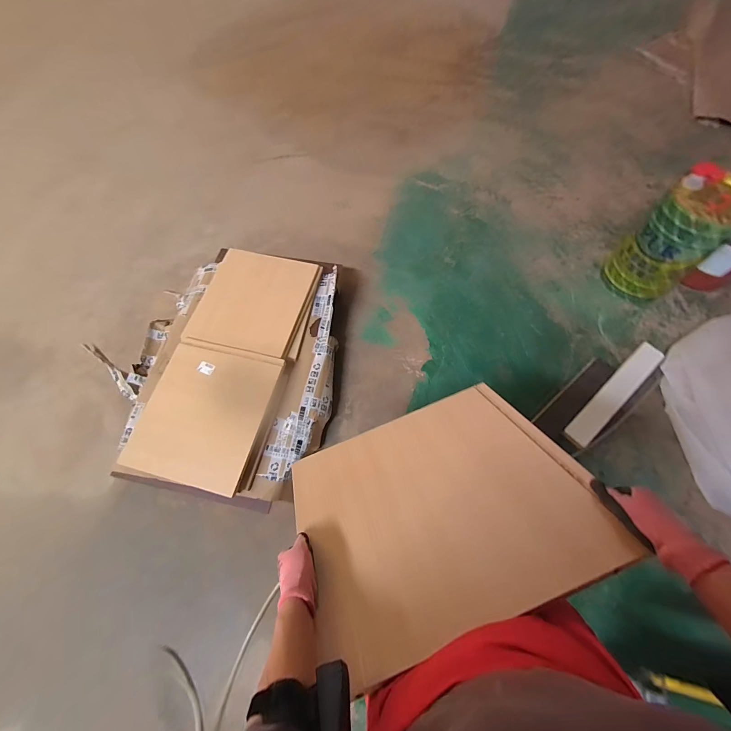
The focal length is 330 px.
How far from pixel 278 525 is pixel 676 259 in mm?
1813

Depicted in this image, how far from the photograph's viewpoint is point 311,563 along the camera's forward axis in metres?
0.515

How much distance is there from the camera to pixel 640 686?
801 mm

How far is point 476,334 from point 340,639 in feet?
4.265

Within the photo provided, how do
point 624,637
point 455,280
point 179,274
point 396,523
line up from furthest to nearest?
1. point 179,274
2. point 455,280
3. point 624,637
4. point 396,523

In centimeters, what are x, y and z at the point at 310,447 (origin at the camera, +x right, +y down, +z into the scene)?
(-20.3, 30.2, 122.0)

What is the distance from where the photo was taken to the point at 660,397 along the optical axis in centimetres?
135.8

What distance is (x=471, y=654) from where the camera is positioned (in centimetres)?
35.7

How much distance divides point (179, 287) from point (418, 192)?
1.370 metres

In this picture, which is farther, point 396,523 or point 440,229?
point 440,229

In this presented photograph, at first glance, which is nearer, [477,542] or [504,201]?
[477,542]

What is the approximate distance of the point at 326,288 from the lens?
146.8cm

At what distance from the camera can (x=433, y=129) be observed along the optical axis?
6.532ft

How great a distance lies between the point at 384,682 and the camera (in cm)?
40.7

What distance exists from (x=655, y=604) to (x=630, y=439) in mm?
552

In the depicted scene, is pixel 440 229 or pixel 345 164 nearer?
pixel 440 229

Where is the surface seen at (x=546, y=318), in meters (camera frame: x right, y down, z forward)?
(0.808, -0.210, 1.479)

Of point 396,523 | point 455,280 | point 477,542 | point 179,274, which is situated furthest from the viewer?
point 179,274

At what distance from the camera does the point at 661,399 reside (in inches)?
53.41

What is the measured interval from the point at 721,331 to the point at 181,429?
7.059 ft

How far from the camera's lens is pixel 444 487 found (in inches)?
24.15

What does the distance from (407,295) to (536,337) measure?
1.985ft

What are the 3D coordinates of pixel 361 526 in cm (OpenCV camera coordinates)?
(-0.6, 28.6, 58.8)
